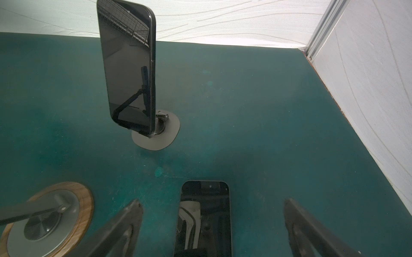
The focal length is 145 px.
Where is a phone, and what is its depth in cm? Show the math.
Position in the image: (204, 220)
Endpoints: (177, 218), (230, 218)
Apparent span = 230 - 177 = 53 px
Actual span: about 7.2 cm
Distance = focal length * actual span / apparent span = 145 * 7.2 / 53 = 19.7 cm
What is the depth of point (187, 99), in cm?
32.2
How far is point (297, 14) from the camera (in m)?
0.416
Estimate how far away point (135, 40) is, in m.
0.161
